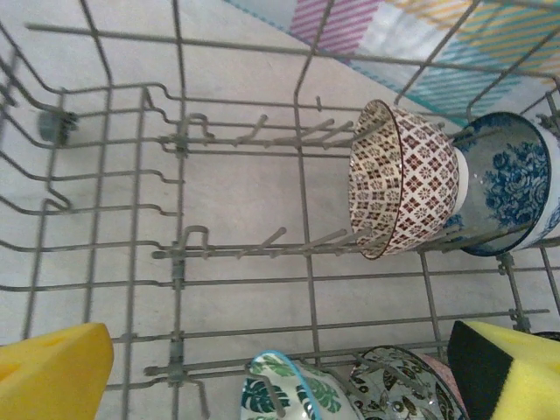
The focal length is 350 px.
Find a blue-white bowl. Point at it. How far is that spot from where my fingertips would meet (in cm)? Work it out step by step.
Where the fingertips would meet: pixel (281, 340), depth ≈ 9.3 cm
Blue-white bowl: pixel (514, 159), depth ≈ 29.6 cm
Ahead = object depth − fingertip depth = 29.6 − 9.3 = 20.3 cm
Right of the fingertips ≈ 20.5 cm
Down from the fingertips ≈ -8.0 cm
Straight-line distance = √(ahead² + right² + down²) = √(20.3² + 20.5² + (-8.0)²) = 29.9 cm
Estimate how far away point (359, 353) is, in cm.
27.5
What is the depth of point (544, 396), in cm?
6.2
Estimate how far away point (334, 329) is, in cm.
31.5
